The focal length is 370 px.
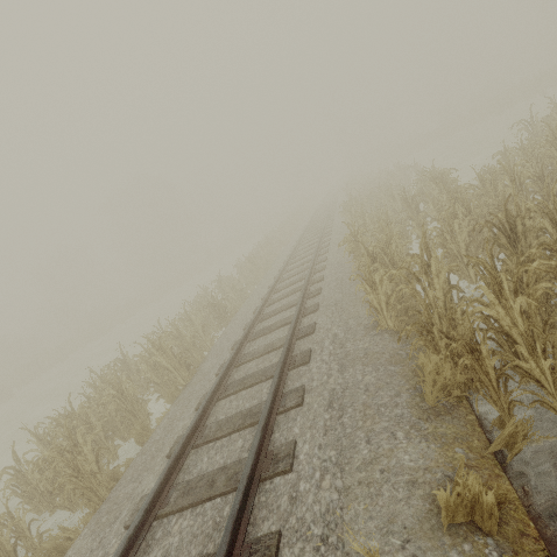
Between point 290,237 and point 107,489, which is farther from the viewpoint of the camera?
point 290,237

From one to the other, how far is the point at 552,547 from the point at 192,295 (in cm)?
3497

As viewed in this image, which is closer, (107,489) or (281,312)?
(107,489)

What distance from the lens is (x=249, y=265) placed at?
1825cm

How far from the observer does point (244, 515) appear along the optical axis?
3897 millimetres

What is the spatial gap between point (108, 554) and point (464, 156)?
2832cm

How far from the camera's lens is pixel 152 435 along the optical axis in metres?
7.85

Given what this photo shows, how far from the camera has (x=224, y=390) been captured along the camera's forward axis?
725 cm

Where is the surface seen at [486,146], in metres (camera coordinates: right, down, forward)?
(14.07, -8.93, 24.54)

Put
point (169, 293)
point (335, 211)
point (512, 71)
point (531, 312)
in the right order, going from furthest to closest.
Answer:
point (512, 71)
point (169, 293)
point (335, 211)
point (531, 312)

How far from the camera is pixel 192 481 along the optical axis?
5022 mm

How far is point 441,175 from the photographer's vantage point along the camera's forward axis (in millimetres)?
12270

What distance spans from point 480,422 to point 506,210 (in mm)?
2956

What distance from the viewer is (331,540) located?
10.9ft

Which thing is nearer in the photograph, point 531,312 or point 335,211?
point 531,312

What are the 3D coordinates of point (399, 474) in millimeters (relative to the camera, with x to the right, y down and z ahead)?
(1194, 1934, 3623)

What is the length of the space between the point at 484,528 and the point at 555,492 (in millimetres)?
899

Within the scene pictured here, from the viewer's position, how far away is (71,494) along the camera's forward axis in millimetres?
6872

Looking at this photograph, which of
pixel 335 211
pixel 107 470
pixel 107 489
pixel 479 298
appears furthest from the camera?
pixel 335 211

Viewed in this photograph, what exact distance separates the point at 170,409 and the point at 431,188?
33.8ft
